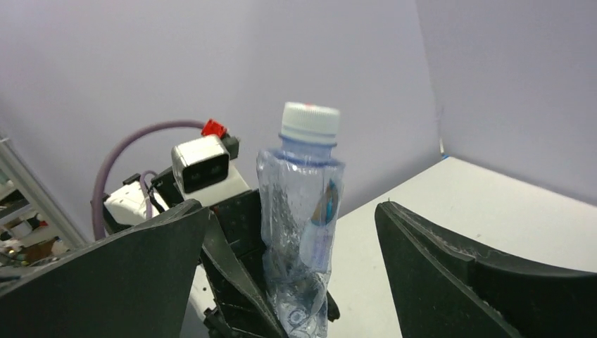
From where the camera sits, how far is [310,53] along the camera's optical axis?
2.541ft

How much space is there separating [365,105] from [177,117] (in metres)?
0.51

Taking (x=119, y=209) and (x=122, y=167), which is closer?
(x=119, y=209)

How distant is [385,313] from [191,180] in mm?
517

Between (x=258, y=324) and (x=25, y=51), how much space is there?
2.271ft

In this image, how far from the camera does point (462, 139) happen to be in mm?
926

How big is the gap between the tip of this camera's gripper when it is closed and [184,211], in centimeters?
4.9

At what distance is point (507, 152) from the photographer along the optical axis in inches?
31.44

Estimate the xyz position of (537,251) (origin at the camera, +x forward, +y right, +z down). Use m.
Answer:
(0.606, 0.484, 0.166)

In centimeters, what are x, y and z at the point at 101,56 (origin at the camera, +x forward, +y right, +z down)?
(62.4, -40.2, -23.1)

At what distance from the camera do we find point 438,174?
0.94 m

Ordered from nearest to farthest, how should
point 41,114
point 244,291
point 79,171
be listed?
point 244,291 → point 41,114 → point 79,171

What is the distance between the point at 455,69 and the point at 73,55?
2.986 ft

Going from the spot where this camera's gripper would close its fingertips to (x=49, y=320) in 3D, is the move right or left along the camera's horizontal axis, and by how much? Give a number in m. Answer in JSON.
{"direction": "left", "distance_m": 0.043}

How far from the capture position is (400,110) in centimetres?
92.5

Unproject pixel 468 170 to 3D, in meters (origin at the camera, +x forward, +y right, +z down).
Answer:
(0.903, 0.512, 0.007)

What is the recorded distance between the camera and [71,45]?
23.70 inches

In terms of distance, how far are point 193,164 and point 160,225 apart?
0.465ft

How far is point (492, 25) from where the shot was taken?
681 millimetres

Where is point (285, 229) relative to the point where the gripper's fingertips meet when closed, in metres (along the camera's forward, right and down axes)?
(0.046, -0.004, 0.021)

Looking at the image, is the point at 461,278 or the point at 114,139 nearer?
the point at 461,278

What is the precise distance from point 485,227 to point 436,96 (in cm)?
43.3

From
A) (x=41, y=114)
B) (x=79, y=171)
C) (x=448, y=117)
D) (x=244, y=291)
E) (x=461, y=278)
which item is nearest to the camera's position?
(x=461, y=278)

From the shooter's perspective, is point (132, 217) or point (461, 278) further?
point (132, 217)

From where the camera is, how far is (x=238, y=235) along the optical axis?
262 millimetres

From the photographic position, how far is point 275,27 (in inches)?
28.56

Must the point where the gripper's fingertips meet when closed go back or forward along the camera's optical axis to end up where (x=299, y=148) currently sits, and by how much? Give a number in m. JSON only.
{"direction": "forward", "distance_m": 0.030}
